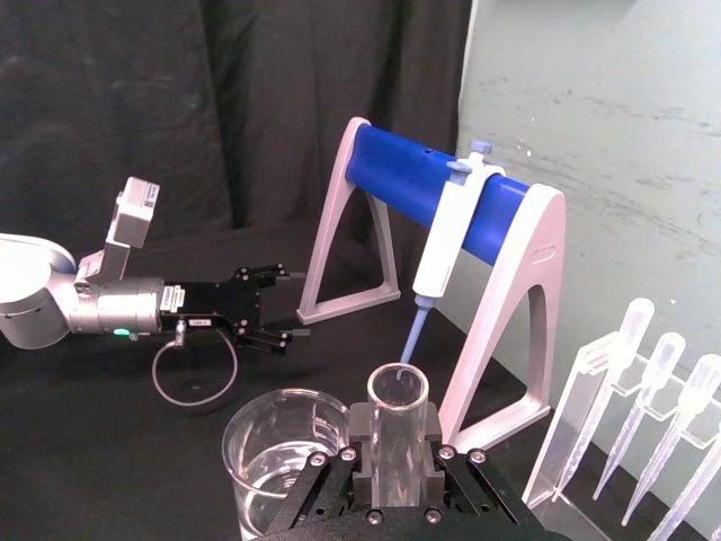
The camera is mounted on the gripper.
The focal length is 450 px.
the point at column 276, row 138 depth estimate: 862 millimetres
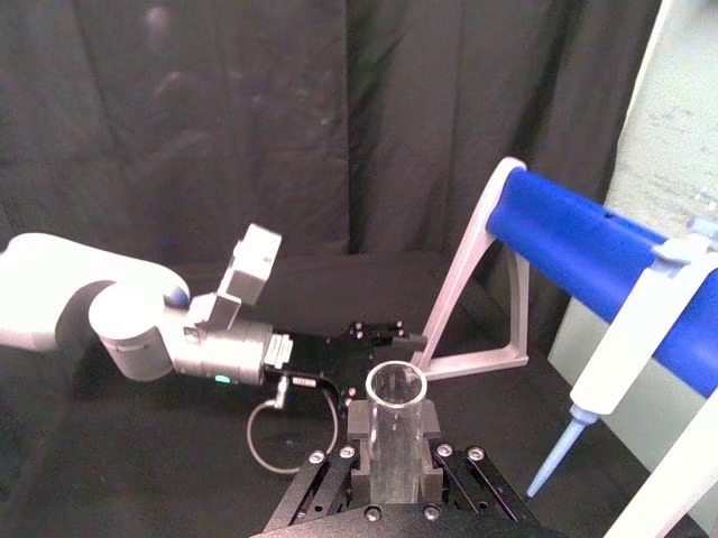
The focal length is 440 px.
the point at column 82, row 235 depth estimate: 786 millimetres
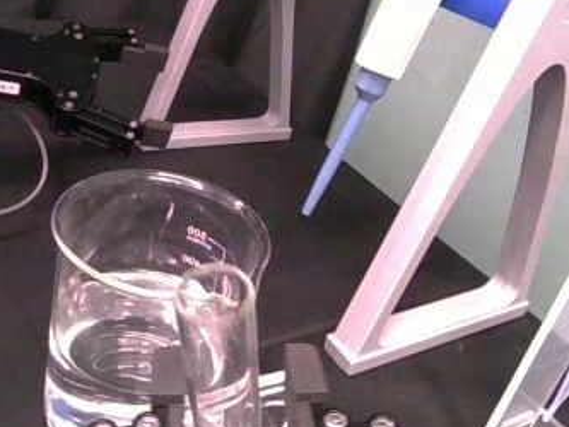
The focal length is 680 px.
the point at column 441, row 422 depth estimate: 412 millimetres
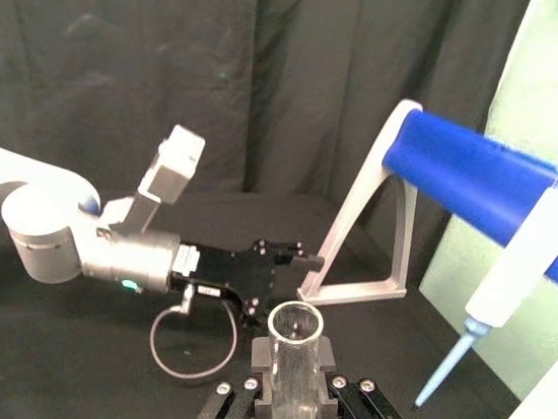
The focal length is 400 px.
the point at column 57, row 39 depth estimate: 648 millimetres
